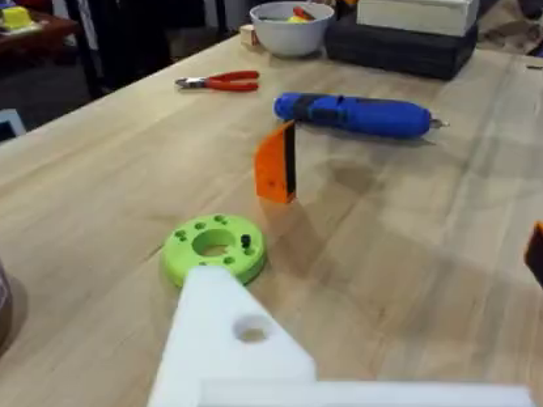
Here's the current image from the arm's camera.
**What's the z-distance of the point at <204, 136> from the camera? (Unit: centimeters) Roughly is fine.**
roughly 64 centimeters

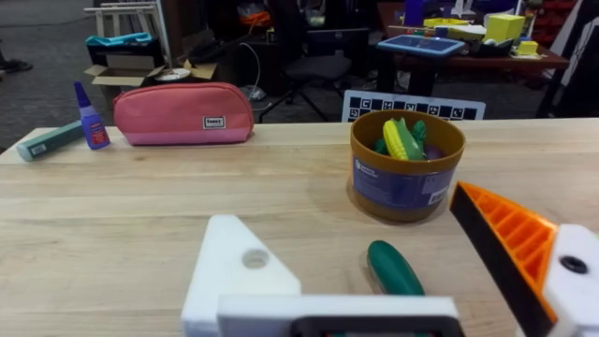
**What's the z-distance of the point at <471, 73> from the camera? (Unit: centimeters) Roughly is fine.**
roughly 372 centimeters

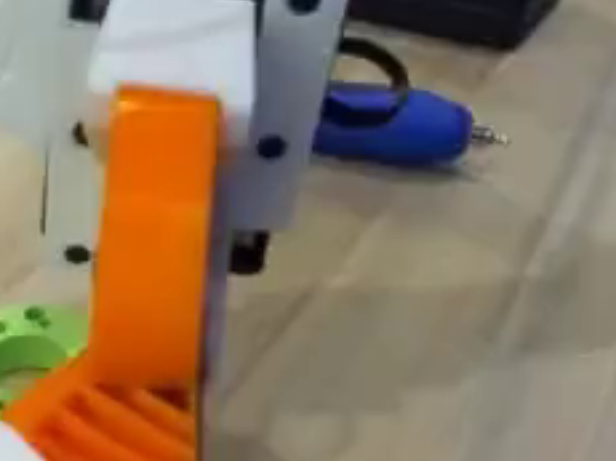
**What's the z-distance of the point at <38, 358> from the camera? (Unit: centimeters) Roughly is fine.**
roughly 42 centimeters

